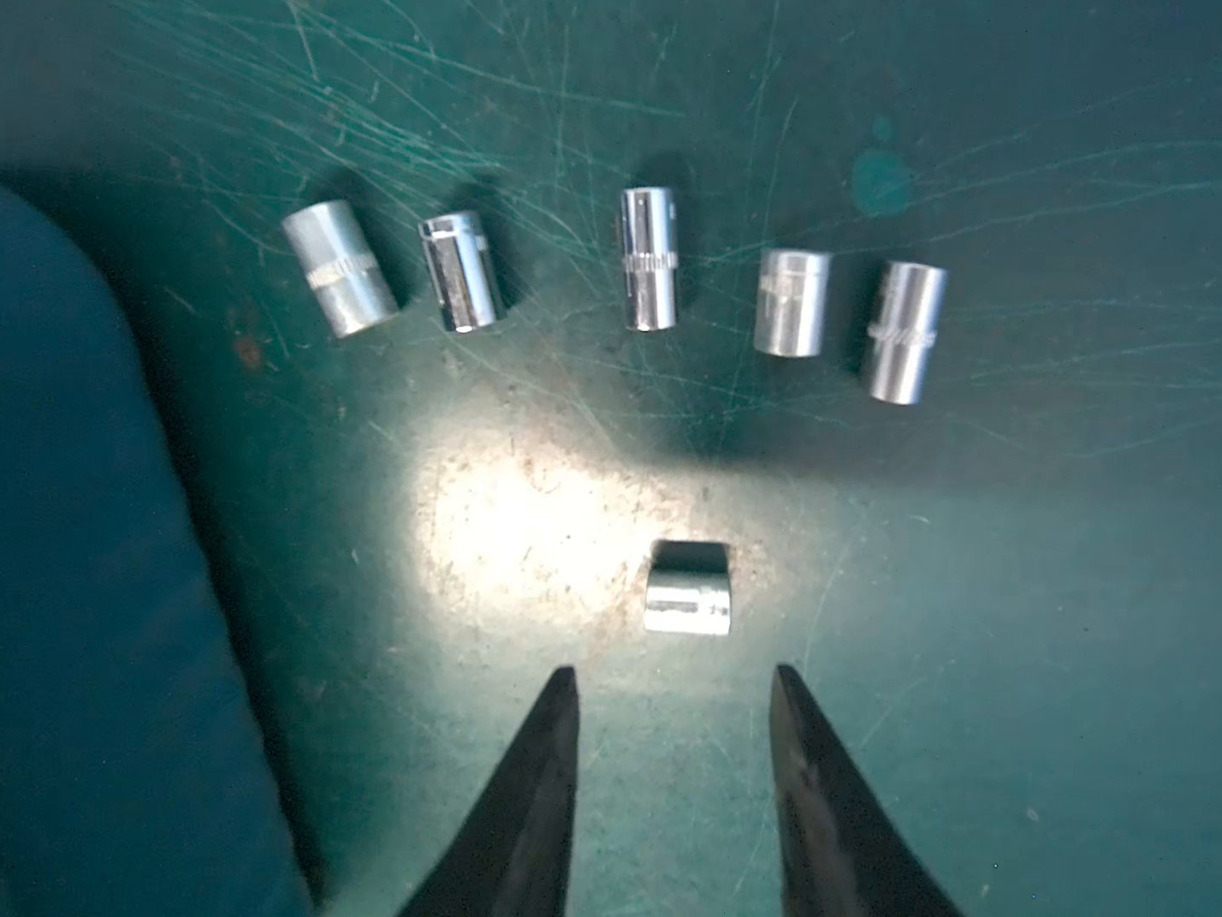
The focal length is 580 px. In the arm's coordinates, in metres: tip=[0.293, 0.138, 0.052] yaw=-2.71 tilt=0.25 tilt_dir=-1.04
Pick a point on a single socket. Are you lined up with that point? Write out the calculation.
Single socket: pixel (686, 589)
Spot straight below the gripper: (665, 610)
Offset right in the image ≈ 0.004 m
Offset up in the image ≈ 0.004 m
Image right, in the arm's axes = (cos(yaw), sin(yaw)) = (cos(-2.71), sin(-2.71)) = (-0.908, -0.418)
Image up, in the arm's axes = (-sin(yaw), cos(yaw)) = (0.418, -0.908)
Move = offset right × image right + offset up × image up = 0.004 × (-0.908, -0.418) + 0.004 × (0.418, -0.908) = (-0.002, -0.005) m
New position = tip + move = (0.293, 0.138) + (-0.002, -0.005) = (0.291, 0.133) m
Distance to move = √((-0.002)² + (-0.005)²) = 0.005 m
Lined up (within 0.02 m)? 0.005 < 0.02, so yes
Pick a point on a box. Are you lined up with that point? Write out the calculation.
Box: pixel (19, 476)
Spot straight below the gripper: (665, 610)
Offset right in the image ≈ -0.104 m
Offset up in the image ≈ 0.038 m
Image right, in the arm's axes = (cos(yaw), sin(yaw)) = (cos(-2.71), sin(-2.71)) = (-0.908, -0.418)
Image up, in the arm's axes = (-sin(yaw), cos(yaw)) = (0.418, -0.908)
Move = offset right × image right + offset up × image up = -0.104 × (-0.908, -0.418) + 0.038 × (0.418, -0.908) = (0.110, 0.009) m
New position = tip + move = (0.293, 0.138) + (0.110, 0.009) = (0.403, 0.147) m
Distance to move = √(0.110² + 0.009²) = 0.110 m
Lined up (within 0.02 m)? 0.110 ≥ 0.02, so no
